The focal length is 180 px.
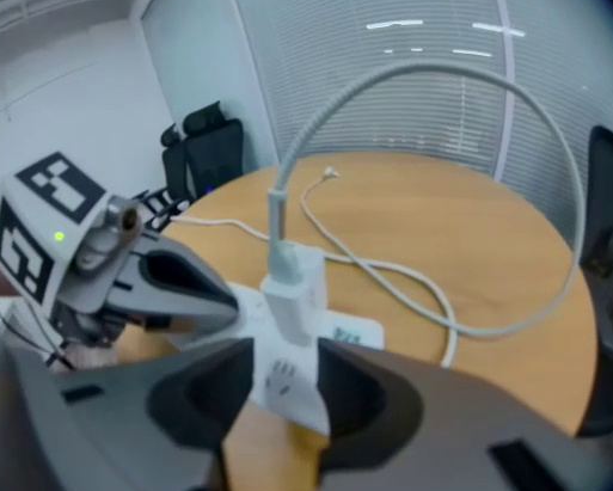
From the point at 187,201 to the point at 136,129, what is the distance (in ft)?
2.888

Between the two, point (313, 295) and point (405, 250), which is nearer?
point (313, 295)

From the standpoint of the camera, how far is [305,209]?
0.353 meters

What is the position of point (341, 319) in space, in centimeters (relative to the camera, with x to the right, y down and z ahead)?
(3.0, 6.2, 14.5)

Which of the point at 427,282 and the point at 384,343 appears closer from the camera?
the point at 384,343

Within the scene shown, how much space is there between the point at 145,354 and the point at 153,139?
199.1cm

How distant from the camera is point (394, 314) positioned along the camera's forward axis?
0.546 feet

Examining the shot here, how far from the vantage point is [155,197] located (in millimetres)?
1009

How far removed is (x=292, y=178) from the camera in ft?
1.815

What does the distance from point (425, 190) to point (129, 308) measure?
521 millimetres

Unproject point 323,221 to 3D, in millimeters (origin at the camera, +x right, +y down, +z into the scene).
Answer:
(30, -42, 318)

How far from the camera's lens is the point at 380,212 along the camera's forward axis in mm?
321

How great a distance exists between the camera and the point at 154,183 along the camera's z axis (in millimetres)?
1353

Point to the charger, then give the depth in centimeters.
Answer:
[289, 293], 10.2 centimeters

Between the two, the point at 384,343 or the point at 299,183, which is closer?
the point at 384,343

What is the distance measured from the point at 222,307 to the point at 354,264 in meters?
0.162

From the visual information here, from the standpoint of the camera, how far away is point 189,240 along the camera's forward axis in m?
0.335

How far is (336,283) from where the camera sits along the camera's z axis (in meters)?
0.208
